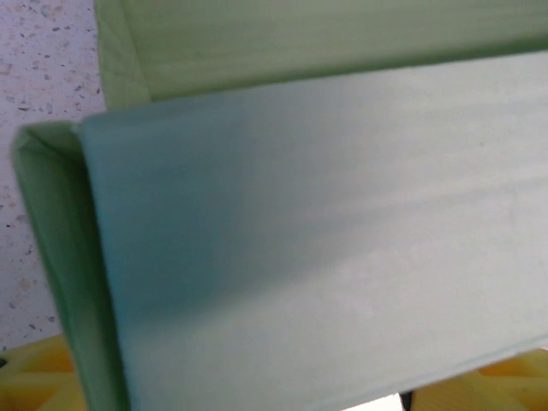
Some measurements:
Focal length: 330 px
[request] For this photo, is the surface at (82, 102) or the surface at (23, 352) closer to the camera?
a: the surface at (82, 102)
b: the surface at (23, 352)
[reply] b
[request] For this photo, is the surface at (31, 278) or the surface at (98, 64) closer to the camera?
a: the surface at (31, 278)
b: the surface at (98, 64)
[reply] a
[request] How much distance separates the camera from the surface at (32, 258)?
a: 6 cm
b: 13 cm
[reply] b
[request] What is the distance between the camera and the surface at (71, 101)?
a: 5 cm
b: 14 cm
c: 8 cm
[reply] b
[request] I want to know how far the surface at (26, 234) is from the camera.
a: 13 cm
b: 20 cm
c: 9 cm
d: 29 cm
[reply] a
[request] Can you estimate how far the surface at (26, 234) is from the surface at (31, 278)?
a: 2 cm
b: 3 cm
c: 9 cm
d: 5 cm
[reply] a
